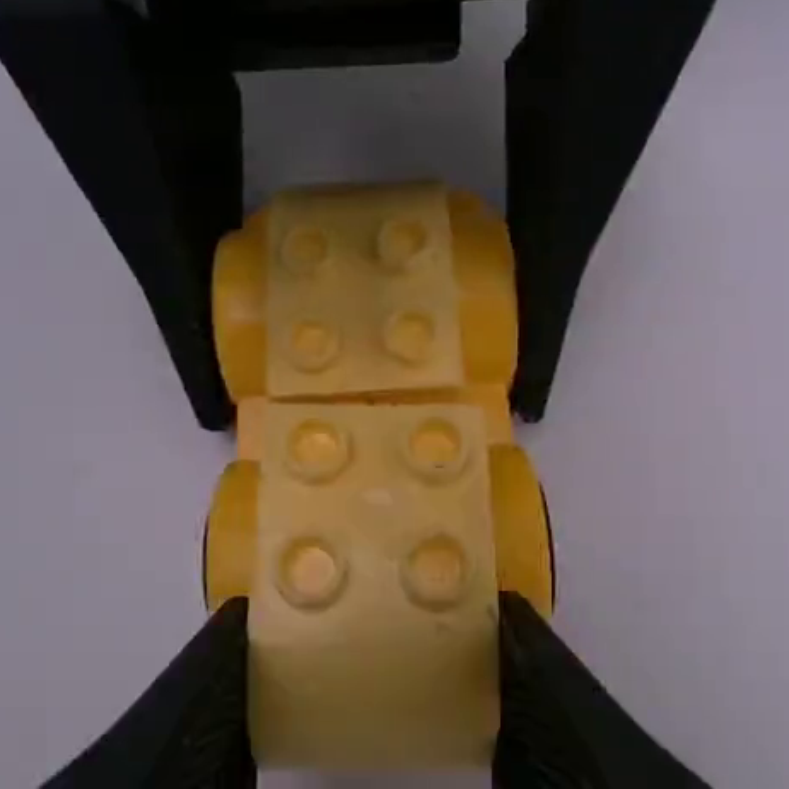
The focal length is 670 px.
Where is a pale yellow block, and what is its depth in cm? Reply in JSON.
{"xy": [376, 605], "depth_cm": 8.6}
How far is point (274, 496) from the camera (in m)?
0.092
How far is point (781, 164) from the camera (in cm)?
16.0
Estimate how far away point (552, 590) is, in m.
0.111
